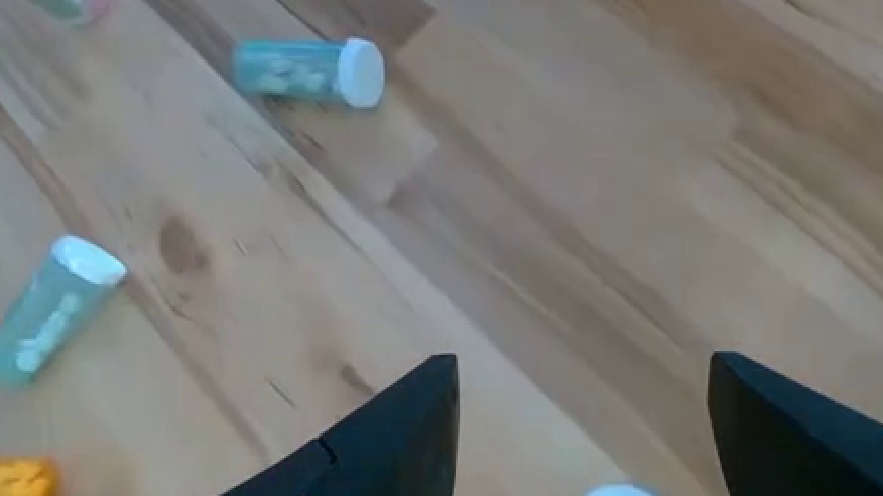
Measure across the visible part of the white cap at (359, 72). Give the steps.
Actual size ~ 2.7 cm
Endpoints: (359, 39), (359, 107)
Size in the image = 107 - 39 = 68 px
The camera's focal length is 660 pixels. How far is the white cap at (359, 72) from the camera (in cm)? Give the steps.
Depth = focal length * actual size / size in the image = 660 * 2.7 / 68 = 26.2 cm
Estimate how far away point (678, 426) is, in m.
0.222
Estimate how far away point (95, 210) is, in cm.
29.6
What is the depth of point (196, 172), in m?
0.291
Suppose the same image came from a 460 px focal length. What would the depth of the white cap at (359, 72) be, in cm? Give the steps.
Depth = focal length * actual size / size in the image = 460 * 2.7 / 68 = 18.3 cm
